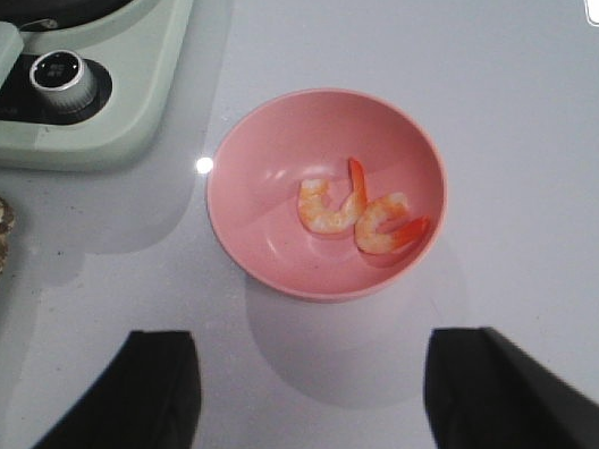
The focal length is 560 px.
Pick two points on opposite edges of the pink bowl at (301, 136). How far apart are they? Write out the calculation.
True size: about 13.3 cm
Edges: (208, 194), (446, 194)
Apparent size = 446 - 208 = 238 px
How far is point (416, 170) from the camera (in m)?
0.34
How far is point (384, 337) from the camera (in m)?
0.33
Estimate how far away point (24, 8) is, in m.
0.37
